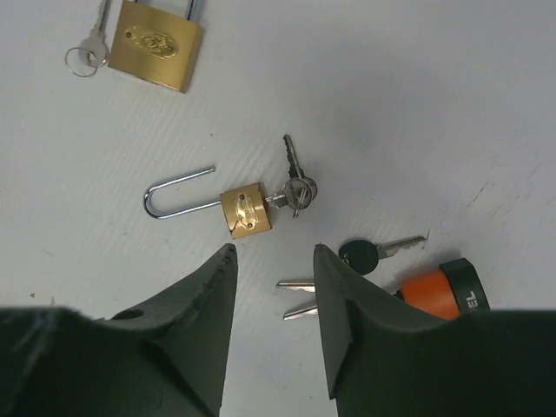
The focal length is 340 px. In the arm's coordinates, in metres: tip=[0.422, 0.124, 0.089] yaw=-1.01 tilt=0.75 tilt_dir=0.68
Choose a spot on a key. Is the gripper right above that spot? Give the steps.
Key: at (295, 187)
Going straight down, the gripper lands at: (288, 224)
Gap right in the picture ≈ 0.005 m
Gap up in the picture ≈ 0.024 m
Picture right, in the arm's axes = (cos(yaw), sin(yaw)) = (cos(-1.01), sin(-1.01)) = (0.532, -0.847)
Picture up, in the arm's axes = (-sin(yaw), cos(yaw)) = (0.847, 0.532)
Move = gap right · picture right + gap up · picture up = 0.005 · (0.532, -0.847) + 0.024 · (0.847, 0.532) = (0.023, 0.009) m
Target = tip + move = (0.422, 0.124) + (0.023, 0.009) = (0.445, 0.133) m
Length of the move = √(0.023² + 0.009²) = 0.025 m
Lined up (within 0.02 m)? 0.025 ≥ 0.02, so no
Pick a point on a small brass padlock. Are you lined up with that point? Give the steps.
Small brass padlock: at (243, 210)
Going straight down, the gripper lands at: (288, 224)
Gap right in the picture ≈ -0.026 m
Gap up in the picture ≈ 0.011 m
Picture right, in the arm's axes = (cos(yaw), sin(yaw)) = (cos(-1.01), sin(-1.01)) = (0.532, -0.847)
Picture up, in the arm's axes = (-sin(yaw), cos(yaw)) = (0.847, 0.532)
Move = gap right · picture right + gap up · picture up = -0.026 · (0.532, -0.847) + 0.011 · (0.847, 0.532) = (-0.005, 0.028) m
Target = tip + move = (0.422, 0.124) + (-0.005, 0.028) = (0.417, 0.152) m
Length of the move = √((-0.005)² + 0.028²) = 0.028 m
Lined up (within 0.02 m)? 0.028 ≥ 0.02, so no
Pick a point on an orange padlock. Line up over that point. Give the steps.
Orange padlock: at (434, 291)
Going straight down, the gripper lands at: (288, 224)
Gap right in the picture ≈ 0.086 m
Gap up in the picture ≈ -0.034 m
Picture right, in the arm's axes = (cos(yaw), sin(yaw)) = (cos(-1.01), sin(-1.01)) = (0.532, -0.847)
Picture up, in the arm's axes = (-sin(yaw), cos(yaw)) = (0.847, 0.532)
Move = gap right · picture right + gap up · picture up = 0.086 · (0.532, -0.847) + (-0.034) · (0.847, 0.532) = (0.017, -0.091) m
Target = tip + move = (0.422, 0.124) + (0.017, -0.091) = (0.439, 0.033) m
Length of the move = √(0.017² + (-0.091)²) = 0.093 m
Lined up already (within 0.02 m)? 0.093 ≥ 0.02, so no
